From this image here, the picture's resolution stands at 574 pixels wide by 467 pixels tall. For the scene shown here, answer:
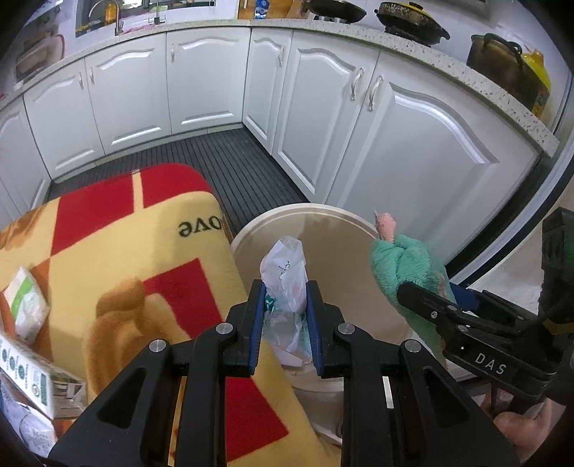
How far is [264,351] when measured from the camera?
14.8 centimetres

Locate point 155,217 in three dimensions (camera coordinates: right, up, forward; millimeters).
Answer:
(-130, 17, 197)

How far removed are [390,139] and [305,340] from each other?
0.545m

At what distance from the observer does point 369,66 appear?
427mm

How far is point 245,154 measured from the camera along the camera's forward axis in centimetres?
116.9

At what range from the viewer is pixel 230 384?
0.405 ft

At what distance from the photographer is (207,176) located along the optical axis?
101.8cm

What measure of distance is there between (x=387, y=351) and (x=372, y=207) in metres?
0.615

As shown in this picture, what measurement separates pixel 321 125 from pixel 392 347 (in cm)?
76.3

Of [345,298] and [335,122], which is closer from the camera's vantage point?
[345,298]

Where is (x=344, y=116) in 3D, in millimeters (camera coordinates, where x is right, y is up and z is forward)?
(185, 359, 590)

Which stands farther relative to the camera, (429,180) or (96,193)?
(429,180)

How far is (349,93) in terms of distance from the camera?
1.746 feet

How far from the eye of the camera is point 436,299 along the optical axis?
119 mm

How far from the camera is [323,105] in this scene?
64.8 cm

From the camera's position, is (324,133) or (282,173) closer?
(324,133)

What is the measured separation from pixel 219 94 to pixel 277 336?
1.377m

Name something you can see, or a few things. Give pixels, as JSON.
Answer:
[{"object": "tissue pack", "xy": [25, 305]}]
